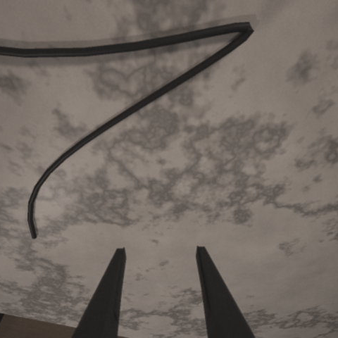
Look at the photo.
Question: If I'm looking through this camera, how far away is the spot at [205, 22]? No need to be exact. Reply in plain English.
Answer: 12 cm from the camera.

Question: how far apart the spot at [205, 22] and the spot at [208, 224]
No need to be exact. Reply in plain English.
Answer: That's roughly 18 cm.

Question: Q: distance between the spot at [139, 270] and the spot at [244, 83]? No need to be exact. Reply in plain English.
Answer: Approximately 25 cm.

